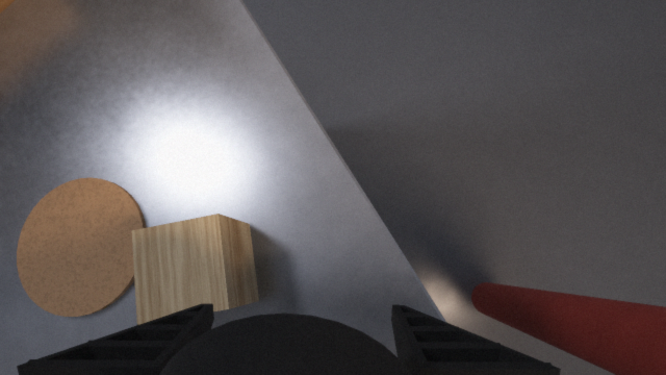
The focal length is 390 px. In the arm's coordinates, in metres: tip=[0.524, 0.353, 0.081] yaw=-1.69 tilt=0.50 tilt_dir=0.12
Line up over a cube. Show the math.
Cube: pixel (193, 266)
Spot straight below the gripper: (335, 294)
Offset right in the image ≈ -0.070 m
Offset up in the image ≈ 0.017 m
Image right, in the arm's axes = (cos(yaw), sin(yaw)) = (cos(-1.69), sin(-1.69)) = (-0.119, -0.993)
Image up, in the arm's axes = (-sin(yaw), cos(yaw)) = (0.993, -0.119)
Move = offset right * image right + offset up * image up = -0.070 * (-0.119, -0.993) + 0.017 * (0.993, -0.119) = (0.025, 0.067) m
Goal = tip + move = (0.524, 0.353) + (0.025, 0.067) = (0.549, 0.420) m
Distance to move = sqrt(0.025^2 + 0.067^2) = 0.072 m
Already lined up (within 0.02 m)? 0.072 >= 0.02, so no
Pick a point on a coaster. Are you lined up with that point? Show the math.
Coaster: pixel (79, 247)
Spot straight below the gripper: (335, 294)
Offset right in the image ≈ -0.178 m
Offset up in the image ≈ 0.029 m
Image right, in the arm's axes = (cos(yaw), sin(yaw)) = (cos(-1.69), sin(-1.69)) = (-0.119, -0.993)
Image up, in the arm's axes = (-sin(yaw), cos(yaw)) = (0.993, -0.119)
Move = offset right * image right + offset up * image up = -0.178 * (-0.119, -0.993) + 0.029 * (0.993, -0.119) = (0.050, 0.173) m
Goal = tip + move = (0.524, 0.353) + (0.050, 0.173) = (0.574, 0.526) m
Distance to move = sqrt(0.050^2 + 0.173^2) = 0.180 m
Lined up (within 0.02 m)? 0.180 >= 0.02, so no
